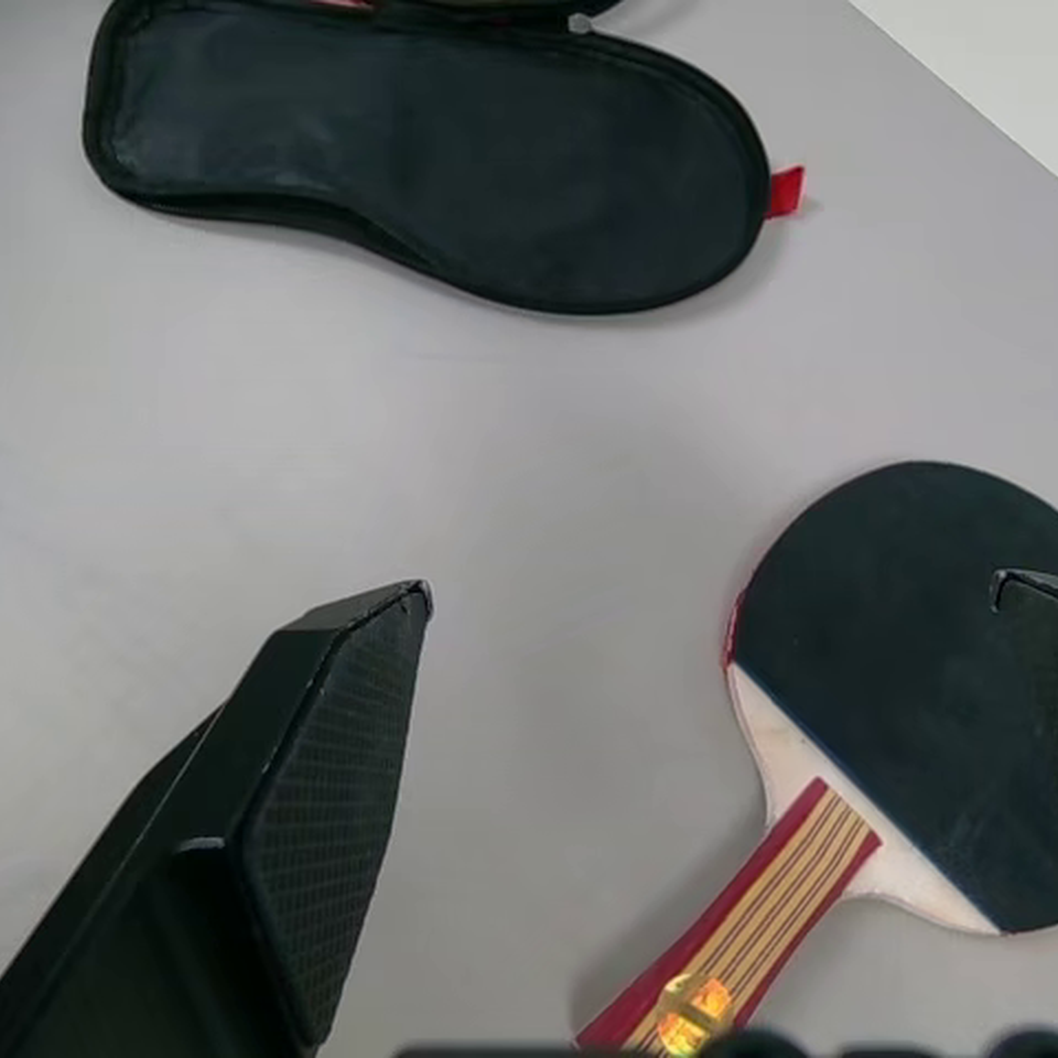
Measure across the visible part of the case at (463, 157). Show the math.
Actual size ≈ 26.5 cm
Edge pixels: (89, 157), (765, 157)
Apparent size = 765 - 89 = 676 px
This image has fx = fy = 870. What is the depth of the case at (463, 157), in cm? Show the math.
Distance = focal length · actual size / apparent size = 870 · 26.5 / 676 = 34.1 cm
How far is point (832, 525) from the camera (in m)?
0.306
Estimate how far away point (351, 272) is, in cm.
31.6
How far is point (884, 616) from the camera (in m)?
0.295
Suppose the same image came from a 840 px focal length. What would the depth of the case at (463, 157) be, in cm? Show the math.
Distance = focal length · actual size / apparent size = 840 · 26.5 / 676 = 32.9 cm
